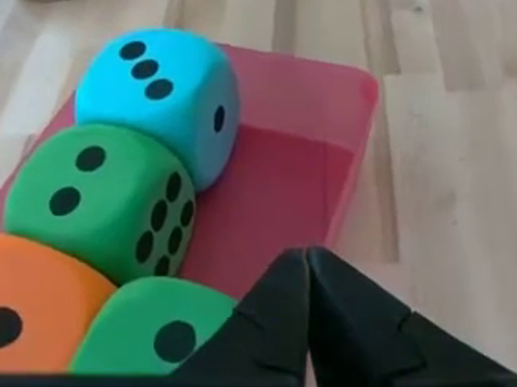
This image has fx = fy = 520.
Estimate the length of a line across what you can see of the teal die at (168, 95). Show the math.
True size ≈ 10.1 cm
Endpoints: (98, 57), (236, 133)
Size in pixels = sqrt((236 - 98)^2 + (133 - 57)^2) = 158 px
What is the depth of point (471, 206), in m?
0.319
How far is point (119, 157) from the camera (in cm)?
27.1
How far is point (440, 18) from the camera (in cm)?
41.7
